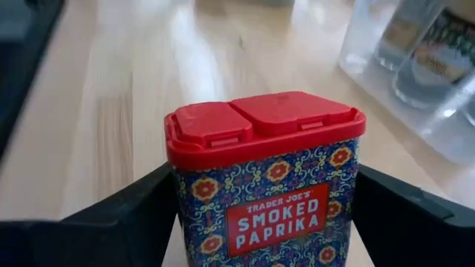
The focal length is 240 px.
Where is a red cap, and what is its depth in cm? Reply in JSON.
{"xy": [221, 133], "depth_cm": 7.1}
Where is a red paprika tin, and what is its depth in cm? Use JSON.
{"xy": [263, 148], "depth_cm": 7.3}
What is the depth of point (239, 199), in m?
0.08
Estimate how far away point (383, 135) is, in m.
0.23
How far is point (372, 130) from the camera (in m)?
0.23
